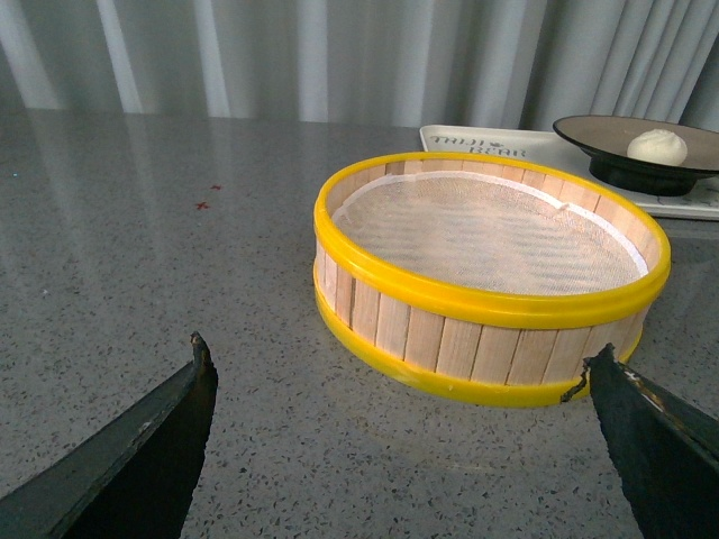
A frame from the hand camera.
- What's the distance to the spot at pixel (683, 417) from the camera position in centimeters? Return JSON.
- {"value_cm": 7.7}
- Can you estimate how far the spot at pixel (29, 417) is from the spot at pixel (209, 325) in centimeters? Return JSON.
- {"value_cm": 10.0}
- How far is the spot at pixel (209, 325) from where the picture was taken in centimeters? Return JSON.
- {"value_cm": 27.9}
